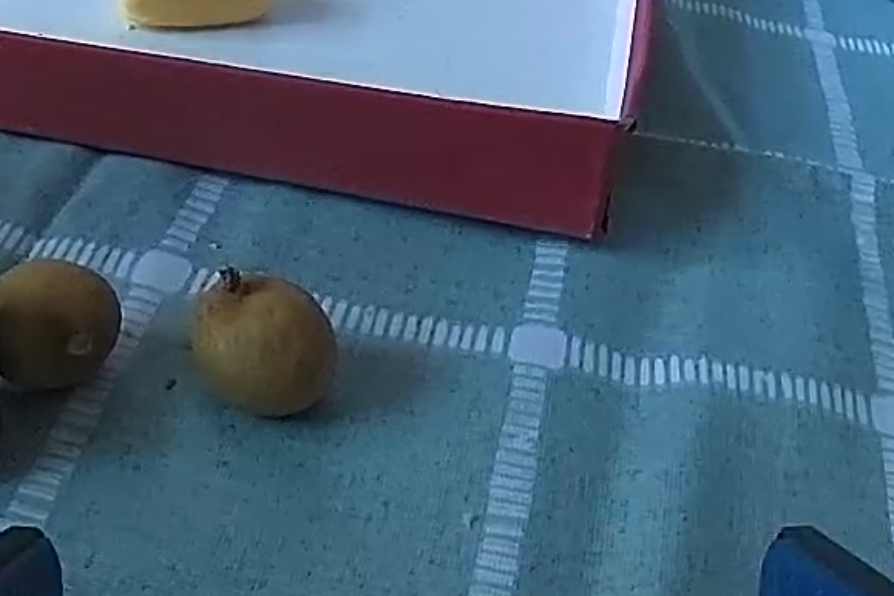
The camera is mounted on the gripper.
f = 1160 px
Input: From the camera's point of view, which is nearer: the yellow fruit at (264, 346) or the red box at (161, 96)? Reply in plain English.
Output: Looking at the yellow fruit at (264, 346) and the red box at (161, 96), what sits nearer the lens is the yellow fruit.
Input: the yellow fruit at (264, 346) how wide
Report lengths in centimetres. Reply in plain English.
Output: A gripper closing on the yellow fruit at (264, 346) needs an opening of about 3.0 centimetres.
Input: How far do you reckon the yellow fruit at (264, 346) is from the red box at (161, 96)? Report lengths in centimetres. Reply in plain English.
Output: Measured in 3D, the distance from the yellow fruit at (264, 346) to the red box at (161, 96) is 9.2 centimetres.
